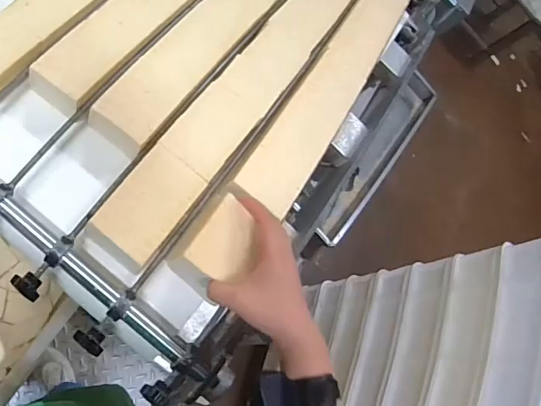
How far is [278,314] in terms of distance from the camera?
0.466 meters

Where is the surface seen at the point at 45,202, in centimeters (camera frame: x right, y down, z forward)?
(-25.8, -0.6, 51.2)

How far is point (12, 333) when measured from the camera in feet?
2.214

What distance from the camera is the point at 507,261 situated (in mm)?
847

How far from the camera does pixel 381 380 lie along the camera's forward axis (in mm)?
1044

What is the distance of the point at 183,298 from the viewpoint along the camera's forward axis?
0.542 m

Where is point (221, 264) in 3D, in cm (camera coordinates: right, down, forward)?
(-5.3, 6.5, 50.7)

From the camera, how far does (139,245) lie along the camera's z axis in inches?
19.25

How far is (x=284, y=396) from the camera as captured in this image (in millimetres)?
440

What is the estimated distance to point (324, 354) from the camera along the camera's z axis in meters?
0.463

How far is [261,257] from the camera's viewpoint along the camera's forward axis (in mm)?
497
